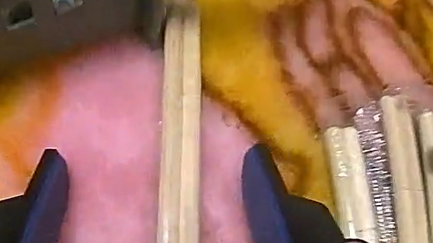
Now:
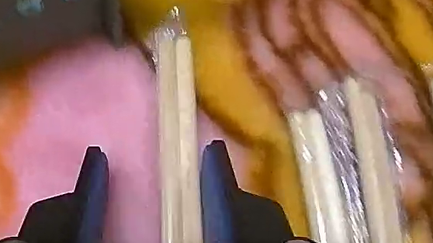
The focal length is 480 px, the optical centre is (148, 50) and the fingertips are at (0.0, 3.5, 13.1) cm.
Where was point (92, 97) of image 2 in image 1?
[123, 99]
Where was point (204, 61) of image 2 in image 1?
[240, 69]
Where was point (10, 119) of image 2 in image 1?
[36, 117]
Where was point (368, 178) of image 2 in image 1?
[401, 197]
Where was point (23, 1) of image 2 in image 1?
out of view
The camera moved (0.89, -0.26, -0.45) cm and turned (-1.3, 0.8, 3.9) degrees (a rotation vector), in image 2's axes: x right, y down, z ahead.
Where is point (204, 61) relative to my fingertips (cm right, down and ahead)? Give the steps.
Same point in image 1: (240, 69)
Lens distortion: small
Without the rotation = (240, 69) rotated by (1.3, -0.8, -3.9) degrees = (234, 52)
Parallax in x = 234 − 204 = 30 px
Pixels from centre = 234 − 148 = 86 px
Depth = (focal length × move right − pixels from centre × move ahead) ÷ parallax = (480 × 0.89 − 86 × (-0.45)) ÷ 30 = (427.2 − (-38.7)) ÷ 30 = 465.9 ÷ 30 = 15.5 cm
Right of the camera = (x − centre x) × depth ÷ focal length = (204 − 148) × 15.5 ÷ 480 = 1.8 cm
Down from the camera = (y − centre y) × depth ÷ focal length = (61 − 50) × 15.5 ÷ 480 = 0.4 cm
From the fingertips = (right, down, depth) − fingertips = (1.8, 0.4, 15.5) − (0.0, 3.5, 13.1) = (1.8, -3.1, 2.4) cm
Would the fingertips close on that exact spot? no
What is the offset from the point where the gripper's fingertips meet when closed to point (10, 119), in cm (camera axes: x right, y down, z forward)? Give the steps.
Same point in image 1: (36, 117)
Lens distortion: too large to triangulate
Estimated depth ≈ 13.8 cm
Right of the camera ≈ -4.1 cm
Down from the camera ≈ 2.1 cm
From the fingertips = (right, down, depth) − fingertips = (-4.1, 2.1, 13.8) − (0.0, 3.5, 13.1) = (-4.1, -1.4, 0.7) cm
Would the fingertips close on that exact spot? maybe
